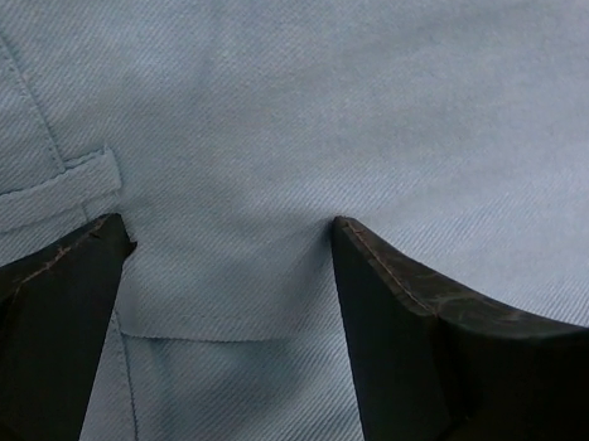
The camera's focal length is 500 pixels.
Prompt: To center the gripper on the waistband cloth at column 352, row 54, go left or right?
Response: right

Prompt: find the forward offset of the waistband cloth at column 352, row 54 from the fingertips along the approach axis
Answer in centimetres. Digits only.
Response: 3

